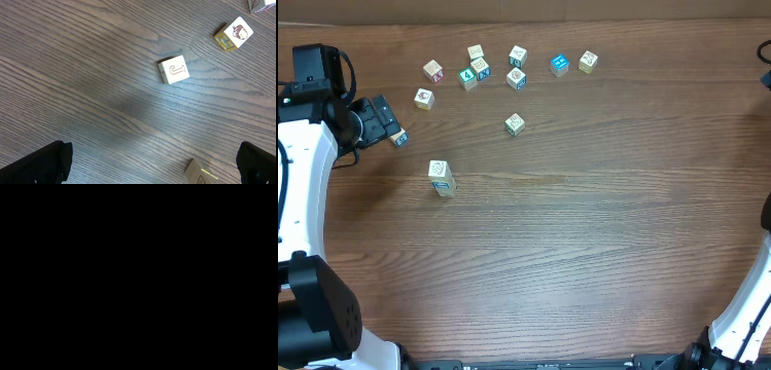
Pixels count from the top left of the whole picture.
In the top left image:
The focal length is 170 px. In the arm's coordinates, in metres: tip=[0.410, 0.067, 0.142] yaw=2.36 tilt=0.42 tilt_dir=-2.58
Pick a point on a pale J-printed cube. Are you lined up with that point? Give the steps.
Pale J-printed cube: at (173, 70)
Where the gripper would land: (137, 111)
Gap right in the image ~ 0.045 m
Gap up in the image ~ 0.057 m
Image right, in the arm's axes = (cos(yaw), sin(yaw)) = (cos(2.36), sin(2.36)) = (-0.710, 0.704)
Image up, in the arm's axes = (-sin(yaw), cos(yaw)) = (-0.704, -0.710)
Move = gap right * image right + gap up * image up = 0.045 * (-0.710, 0.704) + 0.057 * (-0.704, -0.710) = (-0.072, -0.009) m
Goal = tip + move = (0.410, 0.067) + (-0.072, -0.009) = (0.338, 0.058) m
Distance to move = sqrt((-0.072)**2 + (-0.009)**2) = 0.073 m
Lined up (within 0.02 m)? 0.073 >= 0.02, so no
